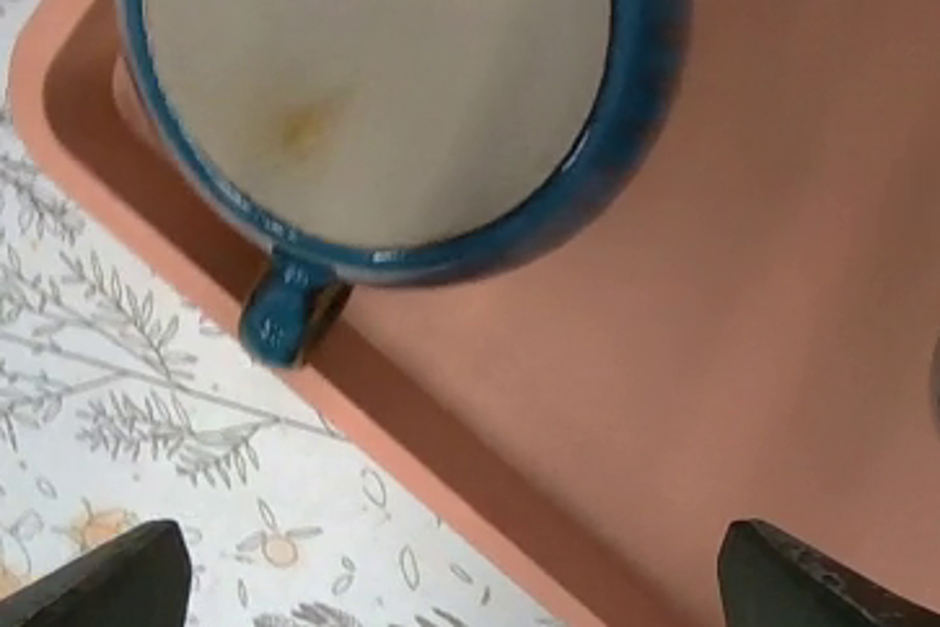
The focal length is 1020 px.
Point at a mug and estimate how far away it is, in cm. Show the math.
Pixel: (405, 1)
Opposite edges: (133, 77), (677, 77)
Apparent size = 677 − 133 = 544 px
Physical size ≈ 7.6 cm
Depth = focal length × physical size ÷ apparent size = 1020 × 7.6 ÷ 544 = 14.2 cm
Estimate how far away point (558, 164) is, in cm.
13.7
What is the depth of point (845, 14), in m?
0.185
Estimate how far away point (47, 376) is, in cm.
25.5
